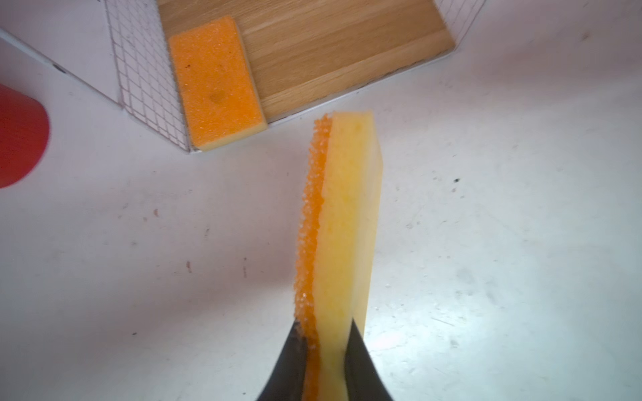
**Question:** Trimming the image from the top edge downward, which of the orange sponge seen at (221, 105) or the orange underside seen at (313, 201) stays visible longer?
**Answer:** the orange underside

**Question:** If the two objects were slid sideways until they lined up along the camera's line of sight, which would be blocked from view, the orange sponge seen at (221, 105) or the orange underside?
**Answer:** the orange sponge

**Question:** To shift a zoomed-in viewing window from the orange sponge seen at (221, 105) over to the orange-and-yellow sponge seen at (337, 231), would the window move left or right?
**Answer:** right

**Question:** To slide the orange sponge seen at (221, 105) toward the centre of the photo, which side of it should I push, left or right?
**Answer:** left

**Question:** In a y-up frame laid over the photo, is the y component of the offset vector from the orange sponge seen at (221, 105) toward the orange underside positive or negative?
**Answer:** negative

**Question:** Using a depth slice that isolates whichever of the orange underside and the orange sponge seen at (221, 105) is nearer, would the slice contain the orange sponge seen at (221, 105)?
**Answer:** no

